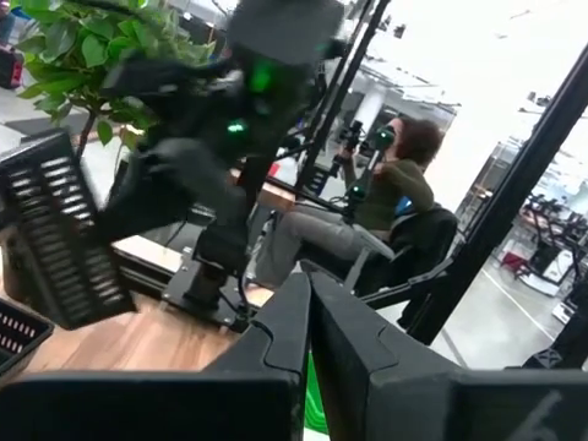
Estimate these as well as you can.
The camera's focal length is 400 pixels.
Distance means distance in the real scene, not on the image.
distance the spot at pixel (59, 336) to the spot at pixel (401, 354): 558 mm
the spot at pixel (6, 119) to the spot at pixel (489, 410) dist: 4508 mm
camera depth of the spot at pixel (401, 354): 62 mm
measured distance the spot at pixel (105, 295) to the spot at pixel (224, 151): 132 mm
